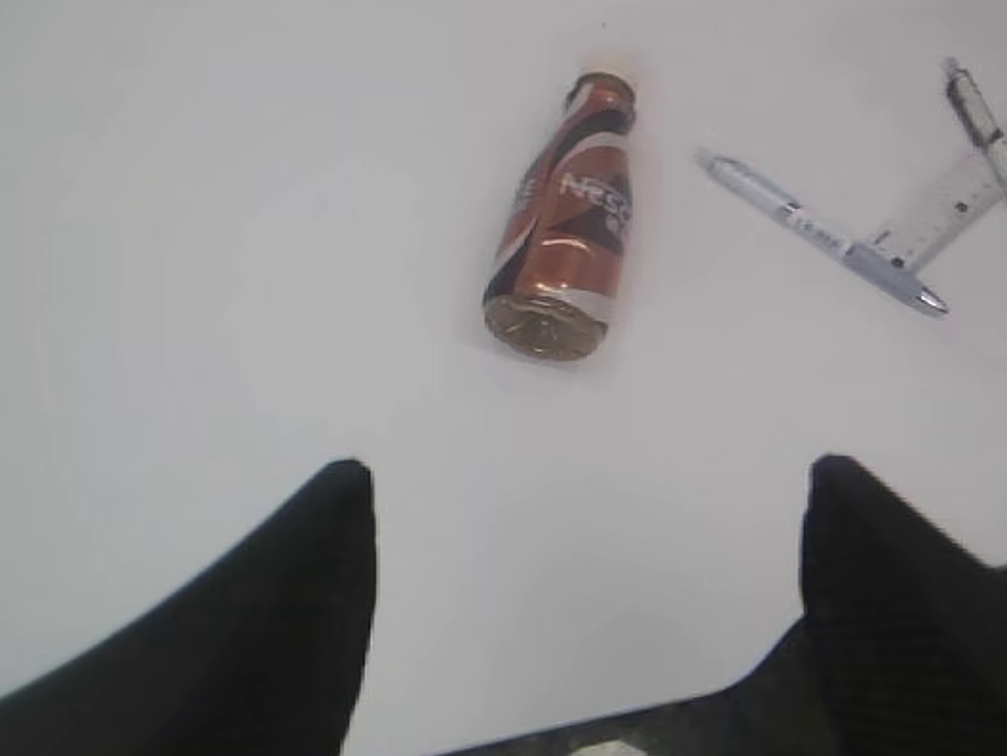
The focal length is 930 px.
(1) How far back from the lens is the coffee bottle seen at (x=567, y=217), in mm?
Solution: The camera is 416 mm from the coffee bottle seen at (x=567, y=217).
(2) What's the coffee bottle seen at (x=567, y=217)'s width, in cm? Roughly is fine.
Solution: It's about 5 cm across.
